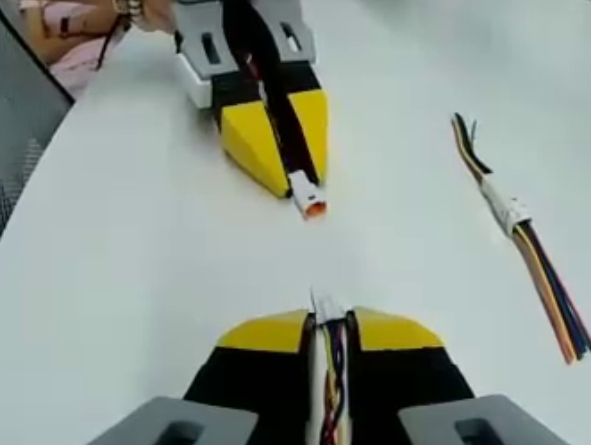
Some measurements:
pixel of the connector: (309,199)
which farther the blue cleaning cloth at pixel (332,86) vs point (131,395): not in view
